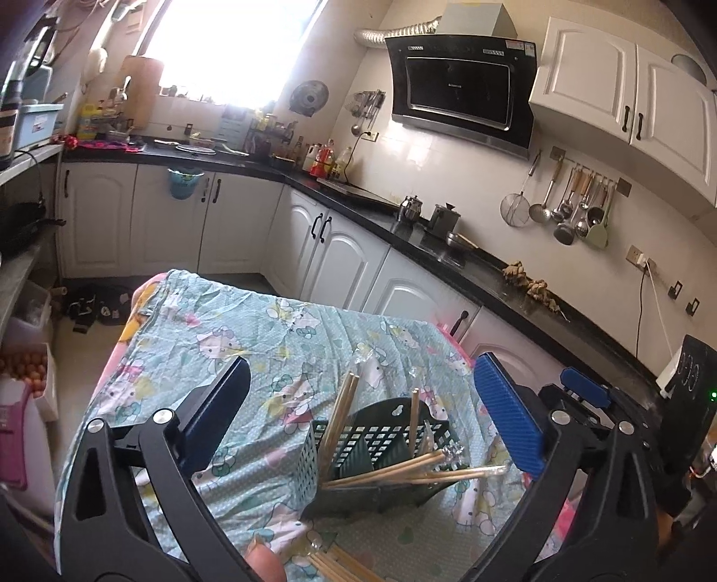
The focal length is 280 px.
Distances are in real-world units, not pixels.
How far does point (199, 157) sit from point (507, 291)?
56.93 inches

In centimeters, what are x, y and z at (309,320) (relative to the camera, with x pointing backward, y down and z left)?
(-59.4, 7.7, 10.6)

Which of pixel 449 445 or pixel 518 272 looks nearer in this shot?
pixel 449 445

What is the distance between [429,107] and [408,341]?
1.306 m

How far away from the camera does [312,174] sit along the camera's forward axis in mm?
1687

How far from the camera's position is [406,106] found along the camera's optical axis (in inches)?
54.32

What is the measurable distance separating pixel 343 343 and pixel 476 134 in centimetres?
121.3

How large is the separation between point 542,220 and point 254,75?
1948 millimetres

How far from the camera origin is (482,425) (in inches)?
17.92

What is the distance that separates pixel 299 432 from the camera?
0.338 m

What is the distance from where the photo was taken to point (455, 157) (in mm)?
1317

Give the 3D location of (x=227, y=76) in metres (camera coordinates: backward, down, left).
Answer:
(-1.279, -1.373, 0.857)

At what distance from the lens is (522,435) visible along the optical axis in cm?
6.9

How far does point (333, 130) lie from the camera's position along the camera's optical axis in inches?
76.16

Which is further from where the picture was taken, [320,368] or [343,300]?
[343,300]

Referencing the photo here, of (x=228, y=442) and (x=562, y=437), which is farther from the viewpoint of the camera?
(x=228, y=442)

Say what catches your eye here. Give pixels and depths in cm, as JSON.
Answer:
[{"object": "cartoon-print cloth", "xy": [215, 331], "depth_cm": 44.4}]

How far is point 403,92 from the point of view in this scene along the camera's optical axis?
1.340 meters
